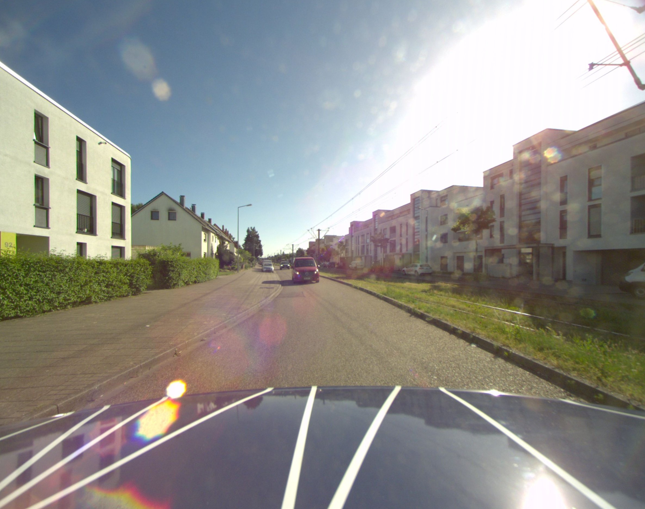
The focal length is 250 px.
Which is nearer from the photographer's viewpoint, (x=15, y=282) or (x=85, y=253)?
(x=15, y=282)

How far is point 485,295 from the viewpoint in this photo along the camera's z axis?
472 inches

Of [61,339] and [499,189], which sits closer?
[61,339]

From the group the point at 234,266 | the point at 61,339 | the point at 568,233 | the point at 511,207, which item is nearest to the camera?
the point at 61,339

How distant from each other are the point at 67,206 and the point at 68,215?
434 millimetres

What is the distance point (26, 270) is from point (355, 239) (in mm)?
66573

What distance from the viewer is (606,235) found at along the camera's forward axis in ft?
60.9

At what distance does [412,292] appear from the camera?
13278 millimetres

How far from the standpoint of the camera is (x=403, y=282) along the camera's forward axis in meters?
19.0

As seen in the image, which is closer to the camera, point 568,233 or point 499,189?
point 568,233

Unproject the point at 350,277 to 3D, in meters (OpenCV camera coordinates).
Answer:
(2.79, 2.33, 25.02)

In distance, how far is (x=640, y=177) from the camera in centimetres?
1764

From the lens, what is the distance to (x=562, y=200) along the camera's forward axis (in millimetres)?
21394

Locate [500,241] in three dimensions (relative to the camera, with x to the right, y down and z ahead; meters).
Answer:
(18.78, -1.37, 26.98)

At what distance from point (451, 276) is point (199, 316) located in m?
27.3

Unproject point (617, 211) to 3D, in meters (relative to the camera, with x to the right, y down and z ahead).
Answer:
(20.43, -2.97, 18.02)

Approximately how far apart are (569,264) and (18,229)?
113 ft

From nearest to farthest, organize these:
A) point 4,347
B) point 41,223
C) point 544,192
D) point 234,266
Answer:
point 4,347
point 41,223
point 544,192
point 234,266

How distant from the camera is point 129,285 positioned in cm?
946

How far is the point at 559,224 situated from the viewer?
2154 centimetres

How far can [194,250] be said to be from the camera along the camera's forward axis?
33.5m

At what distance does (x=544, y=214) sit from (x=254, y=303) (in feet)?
86.3

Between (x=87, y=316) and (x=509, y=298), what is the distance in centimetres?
1535
